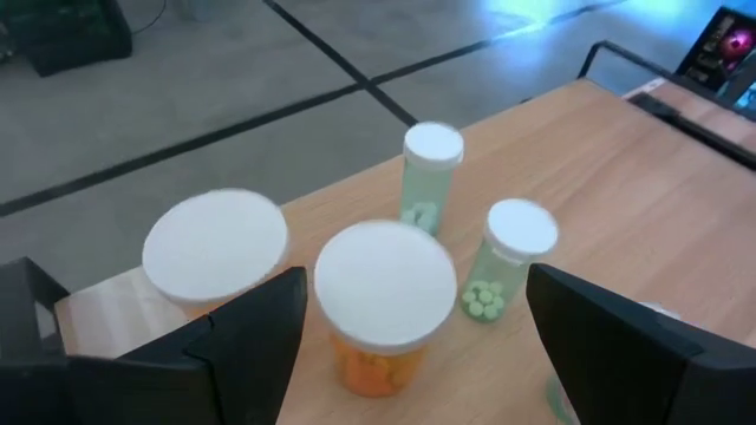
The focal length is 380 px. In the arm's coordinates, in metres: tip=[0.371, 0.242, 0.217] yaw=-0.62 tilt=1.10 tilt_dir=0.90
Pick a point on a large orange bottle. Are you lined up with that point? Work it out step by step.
Large orange bottle: at (384, 294)
Going straight down, the gripper lands at: (413, 296)
Error right in the picture ≈ -0.008 m
Error up in the picture ≈ 0.001 m
Picture right, in the arm's axes = (cos(yaw), sin(yaw)) = (cos(-0.62), sin(-0.62)) = (0.814, -0.581)
Picture up, in the arm's axes = (-sin(yaw), cos(yaw)) = (0.581, 0.814)
Move = error right × picture right + error up × picture up = -0.008 × (0.814, -0.581) + 0.001 × (0.581, 0.814) = (-0.006, 0.005) m
New position = tip + move = (0.371, 0.242) + (-0.006, 0.005) = (0.365, 0.247) m
Length of the move = √((-0.006)² + 0.005²) = 0.008 m
Lined up (within 0.02 m)? 0.008 < 0.02, so yes
